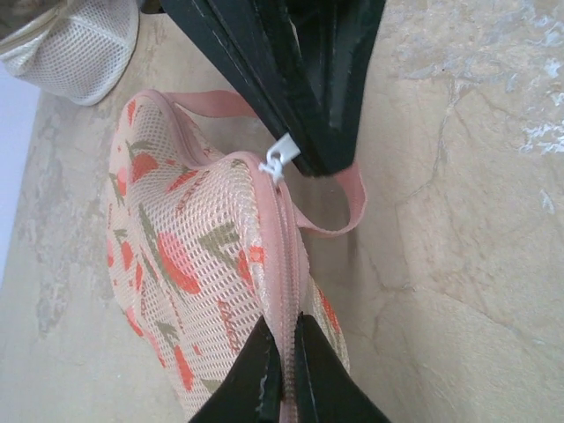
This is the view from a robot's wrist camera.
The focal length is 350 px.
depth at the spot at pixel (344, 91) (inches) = 4.5
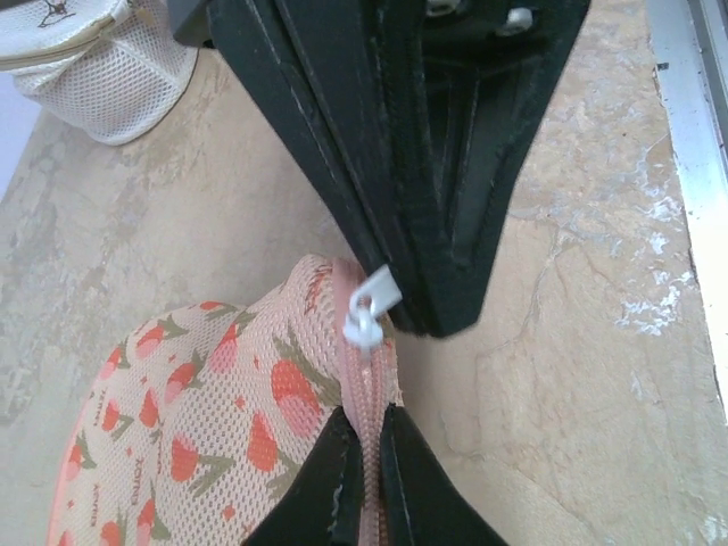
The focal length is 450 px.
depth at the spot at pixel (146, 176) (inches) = 16.6
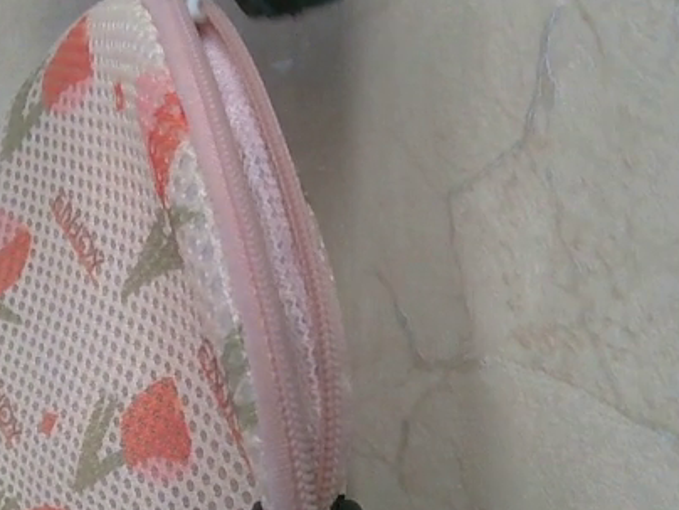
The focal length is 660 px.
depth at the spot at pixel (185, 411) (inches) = 4.5
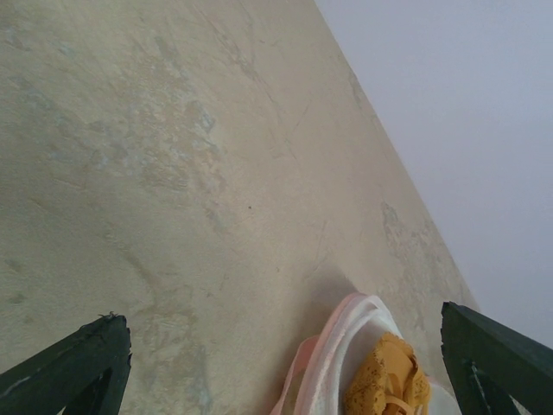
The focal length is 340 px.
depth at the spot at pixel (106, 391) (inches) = 3.3
